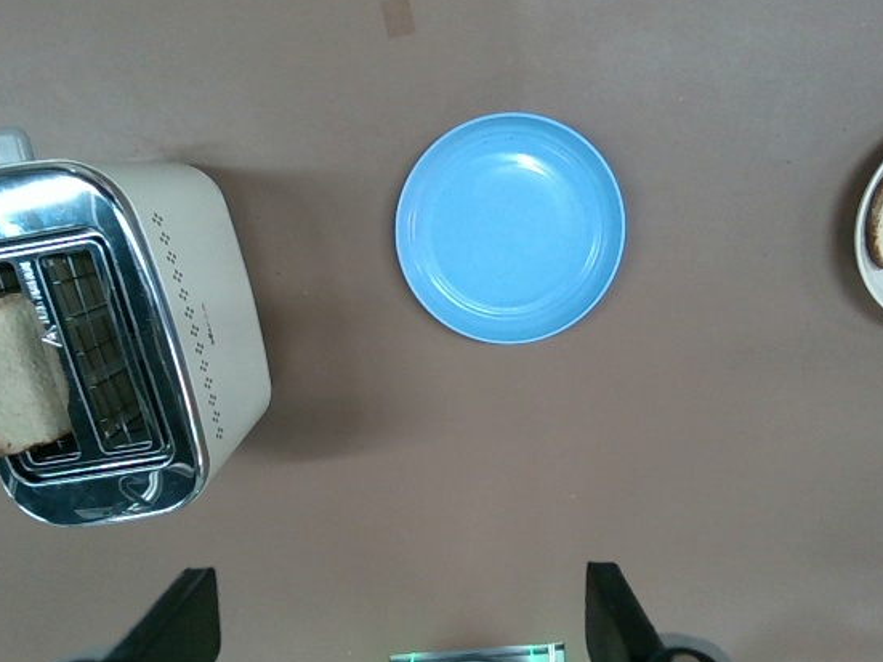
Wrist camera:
To set a sponge in the opposite half of the image from the toaster, should the robot put it in the left or right half? right
To blur out the toaster for privacy, which half of the image can stay sharp, left or right? right
